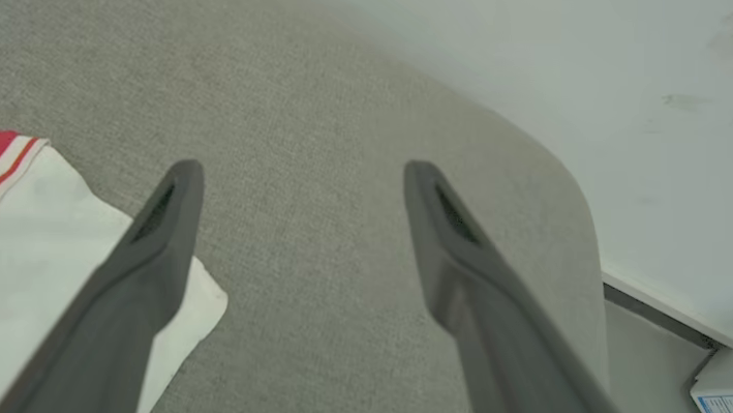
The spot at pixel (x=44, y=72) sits 24.5 centimeters from the camera.
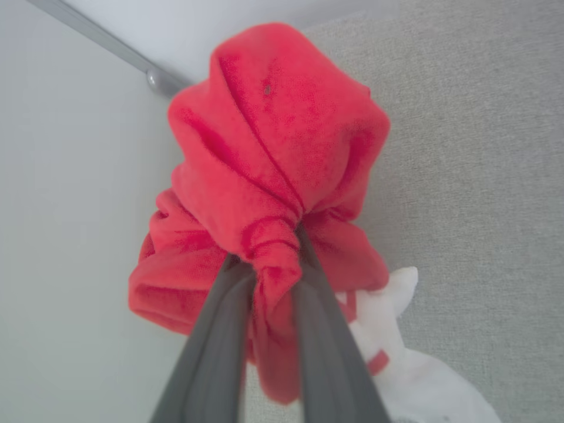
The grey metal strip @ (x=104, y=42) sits 42.8 centimeters from the camera.
